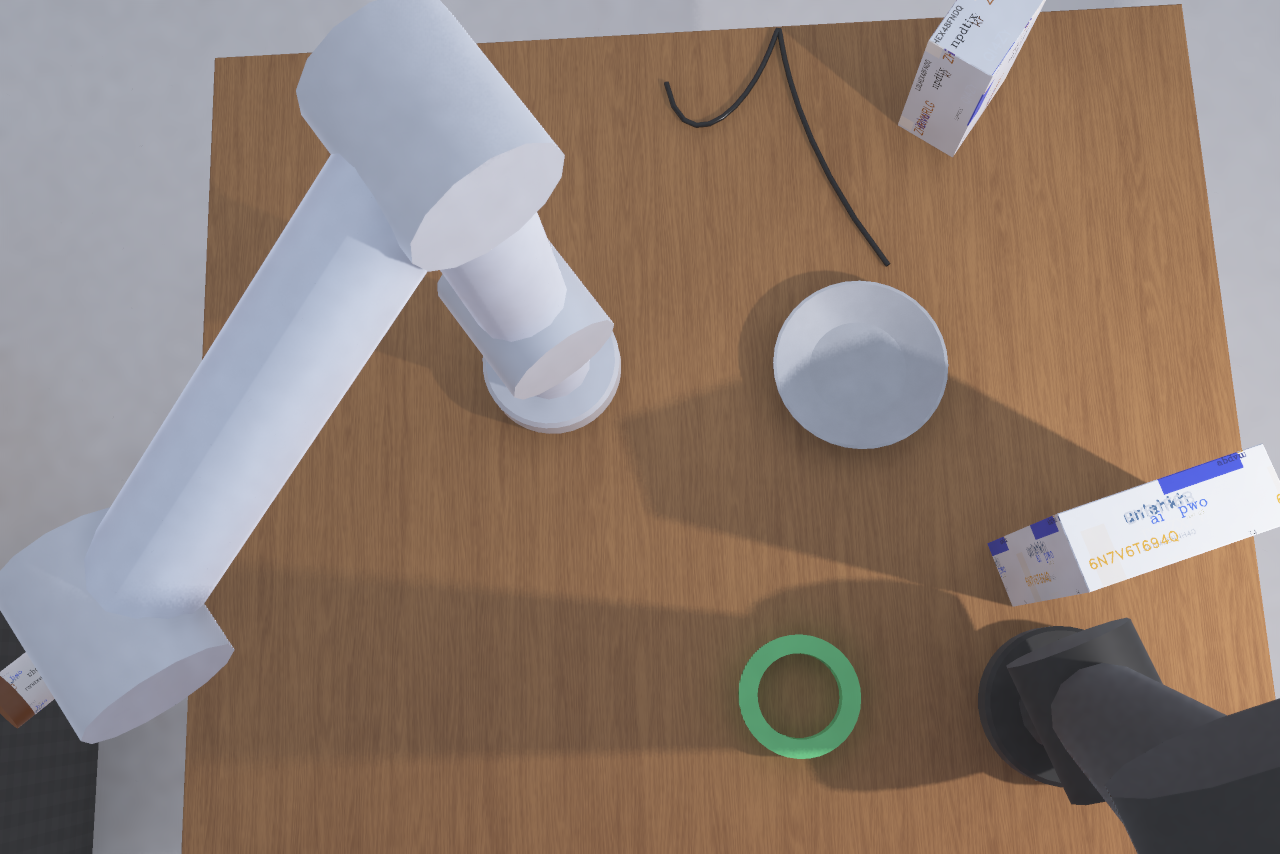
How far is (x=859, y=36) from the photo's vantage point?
1.218 meters

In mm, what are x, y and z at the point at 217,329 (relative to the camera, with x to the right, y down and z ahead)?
(-424, -98, 1191)

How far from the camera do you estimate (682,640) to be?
1.107 m

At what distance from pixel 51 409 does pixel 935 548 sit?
169.0 centimetres

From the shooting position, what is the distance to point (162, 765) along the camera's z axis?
2.003 metres

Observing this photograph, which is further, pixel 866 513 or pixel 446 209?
pixel 866 513

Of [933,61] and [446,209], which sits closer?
[446,209]

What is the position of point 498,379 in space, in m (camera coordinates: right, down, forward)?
(-0.135, -0.045, 1.130)

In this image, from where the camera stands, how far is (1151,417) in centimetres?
112.6

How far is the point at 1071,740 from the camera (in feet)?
2.645

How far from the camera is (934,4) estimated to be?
2207 millimetres

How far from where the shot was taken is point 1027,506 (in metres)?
1.116

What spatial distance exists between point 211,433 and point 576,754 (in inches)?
21.76

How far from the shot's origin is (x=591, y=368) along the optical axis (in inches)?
44.38

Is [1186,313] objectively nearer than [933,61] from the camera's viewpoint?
No

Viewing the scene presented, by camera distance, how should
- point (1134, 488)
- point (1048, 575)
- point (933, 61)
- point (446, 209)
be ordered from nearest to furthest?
point (446, 209)
point (1134, 488)
point (1048, 575)
point (933, 61)

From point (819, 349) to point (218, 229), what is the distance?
2.036 ft

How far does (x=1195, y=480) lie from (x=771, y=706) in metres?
0.418

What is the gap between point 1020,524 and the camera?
1.113 metres

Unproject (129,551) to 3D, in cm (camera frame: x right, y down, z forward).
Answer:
(-29.6, 7.2, 68.8)

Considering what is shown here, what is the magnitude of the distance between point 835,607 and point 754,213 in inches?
15.58

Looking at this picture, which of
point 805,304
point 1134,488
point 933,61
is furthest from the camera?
point 805,304

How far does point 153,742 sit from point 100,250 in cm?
89.6
